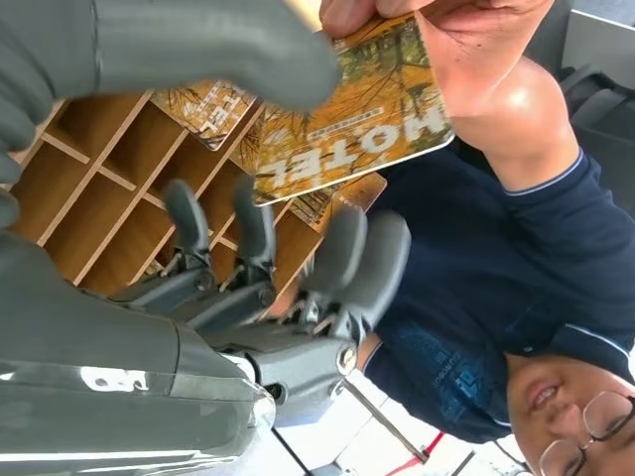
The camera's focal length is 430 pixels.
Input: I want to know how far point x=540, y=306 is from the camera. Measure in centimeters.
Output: around 61.6 cm
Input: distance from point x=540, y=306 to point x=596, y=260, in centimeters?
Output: around 11.0 cm
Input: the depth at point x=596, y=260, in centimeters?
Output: around 54.0 cm
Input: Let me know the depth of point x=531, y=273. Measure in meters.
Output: around 0.619 m
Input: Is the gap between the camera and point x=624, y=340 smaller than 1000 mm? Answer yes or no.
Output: yes
